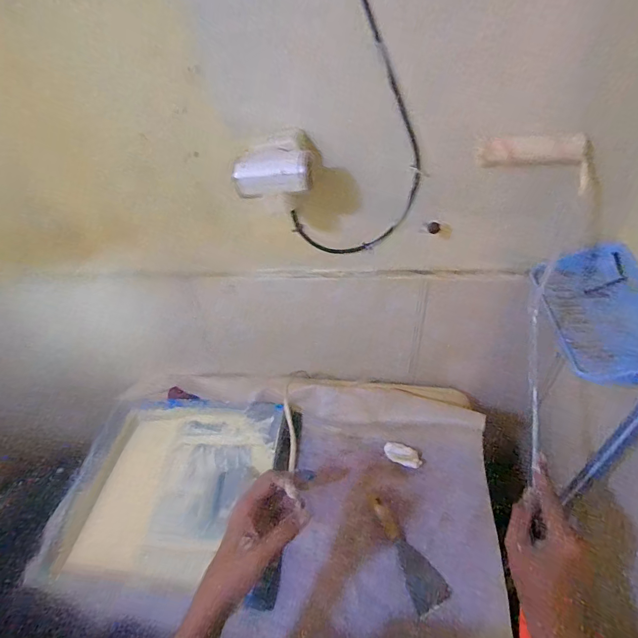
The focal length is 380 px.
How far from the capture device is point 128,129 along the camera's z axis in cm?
47.4

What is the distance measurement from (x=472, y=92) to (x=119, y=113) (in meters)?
0.415

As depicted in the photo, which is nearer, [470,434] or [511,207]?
[511,207]

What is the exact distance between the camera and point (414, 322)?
0.647 meters

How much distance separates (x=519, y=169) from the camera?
1.506ft

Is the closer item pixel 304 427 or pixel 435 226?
pixel 435 226

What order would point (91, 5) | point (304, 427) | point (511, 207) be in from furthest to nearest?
point (304, 427)
point (511, 207)
point (91, 5)

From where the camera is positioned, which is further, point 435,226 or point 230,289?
point 230,289

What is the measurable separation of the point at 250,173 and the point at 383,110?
0.176 metres

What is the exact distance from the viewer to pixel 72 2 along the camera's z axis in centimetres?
37.3

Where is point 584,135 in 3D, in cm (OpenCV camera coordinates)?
(29.5, -20.4, 42.2)

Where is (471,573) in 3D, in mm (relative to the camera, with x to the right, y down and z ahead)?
(218, 364, 544)

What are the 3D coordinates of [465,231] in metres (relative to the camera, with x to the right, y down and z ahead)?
(0.202, -0.121, 0.525)

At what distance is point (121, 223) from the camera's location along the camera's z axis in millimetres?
551

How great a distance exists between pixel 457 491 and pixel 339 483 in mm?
189

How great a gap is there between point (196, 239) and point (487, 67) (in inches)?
17.42

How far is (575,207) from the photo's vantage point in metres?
0.453

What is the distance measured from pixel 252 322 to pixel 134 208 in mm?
265

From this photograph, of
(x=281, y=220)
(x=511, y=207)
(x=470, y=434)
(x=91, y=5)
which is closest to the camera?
(x=91, y=5)

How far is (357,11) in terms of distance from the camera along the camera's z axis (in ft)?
1.302

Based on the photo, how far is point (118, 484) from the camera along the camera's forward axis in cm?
64.4

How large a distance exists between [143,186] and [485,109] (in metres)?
0.447

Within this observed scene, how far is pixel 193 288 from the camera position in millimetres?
654
